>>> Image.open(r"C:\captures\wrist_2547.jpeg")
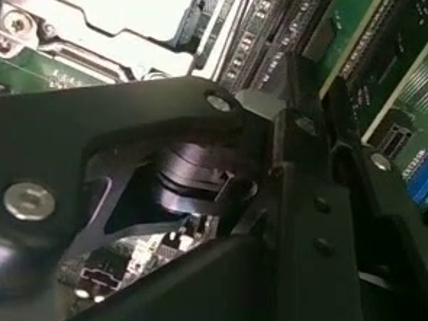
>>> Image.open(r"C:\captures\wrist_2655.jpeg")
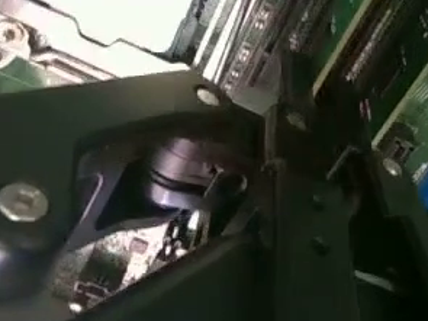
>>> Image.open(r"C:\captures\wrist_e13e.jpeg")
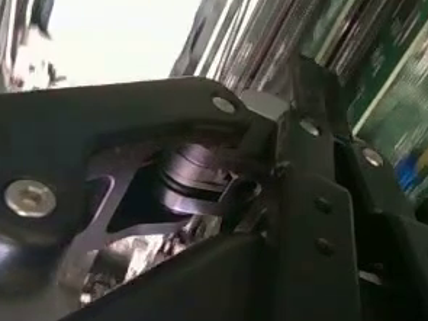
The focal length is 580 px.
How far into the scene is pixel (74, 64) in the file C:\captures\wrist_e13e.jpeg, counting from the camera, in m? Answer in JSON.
{"estimate_m": 0.200}

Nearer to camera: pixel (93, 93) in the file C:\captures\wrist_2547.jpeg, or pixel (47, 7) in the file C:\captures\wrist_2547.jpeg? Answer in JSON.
{"estimate": "pixel (93, 93) in the file C:\\captures\\wrist_2547.jpeg"}

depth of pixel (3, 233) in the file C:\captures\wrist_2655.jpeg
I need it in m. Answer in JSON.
{"estimate_m": 0.072}

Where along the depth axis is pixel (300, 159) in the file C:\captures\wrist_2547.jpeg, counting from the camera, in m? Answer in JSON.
{"estimate_m": 0.116}

